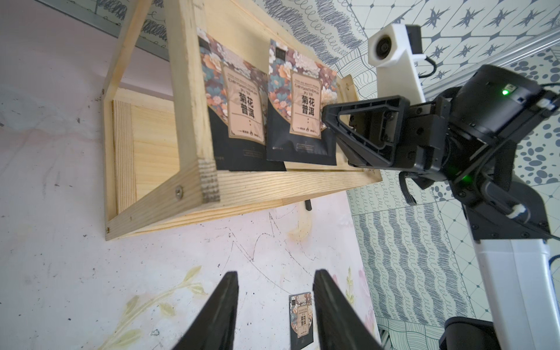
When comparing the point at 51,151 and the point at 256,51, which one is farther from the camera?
the point at 51,151

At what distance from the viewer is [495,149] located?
0.204 metres

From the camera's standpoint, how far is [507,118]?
0.648 ft

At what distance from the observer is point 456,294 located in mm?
597

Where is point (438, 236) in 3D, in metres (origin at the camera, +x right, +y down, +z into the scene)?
(0.524, 0.199, 0.635)

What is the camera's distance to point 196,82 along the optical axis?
0.097 meters

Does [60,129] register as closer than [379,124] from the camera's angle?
No

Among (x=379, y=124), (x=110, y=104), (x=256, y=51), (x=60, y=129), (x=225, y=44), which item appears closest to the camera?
(x=225, y=44)

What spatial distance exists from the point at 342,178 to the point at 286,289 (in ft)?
0.947

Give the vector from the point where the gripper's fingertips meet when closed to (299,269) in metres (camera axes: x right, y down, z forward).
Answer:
(0.054, 0.164, 0.361)

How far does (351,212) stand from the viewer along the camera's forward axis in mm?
834

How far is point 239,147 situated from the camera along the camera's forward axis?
123 mm

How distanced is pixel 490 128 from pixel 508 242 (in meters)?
0.122

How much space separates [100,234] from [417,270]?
85.0cm

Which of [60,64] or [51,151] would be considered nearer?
[51,151]

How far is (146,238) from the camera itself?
0.256m

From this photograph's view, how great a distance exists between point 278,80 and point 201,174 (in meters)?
0.106

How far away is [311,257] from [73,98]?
20.40 inches

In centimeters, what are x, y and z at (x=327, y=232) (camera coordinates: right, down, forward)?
(15.2, 17.3, 58.7)

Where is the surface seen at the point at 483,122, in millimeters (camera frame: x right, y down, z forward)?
(215, -47, 203)

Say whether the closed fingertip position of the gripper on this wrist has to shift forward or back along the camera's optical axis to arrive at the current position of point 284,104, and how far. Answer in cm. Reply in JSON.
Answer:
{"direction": "forward", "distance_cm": 6.4}

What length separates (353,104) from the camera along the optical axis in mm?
186

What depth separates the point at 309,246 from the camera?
0.506 m

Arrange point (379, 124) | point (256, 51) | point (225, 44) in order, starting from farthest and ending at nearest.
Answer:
point (379, 124)
point (256, 51)
point (225, 44)

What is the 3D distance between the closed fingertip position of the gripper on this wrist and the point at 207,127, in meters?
0.078

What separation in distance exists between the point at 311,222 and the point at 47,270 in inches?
18.83

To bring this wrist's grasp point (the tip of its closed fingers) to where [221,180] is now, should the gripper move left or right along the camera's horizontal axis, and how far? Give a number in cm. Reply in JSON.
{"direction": "left", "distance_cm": 3.1}
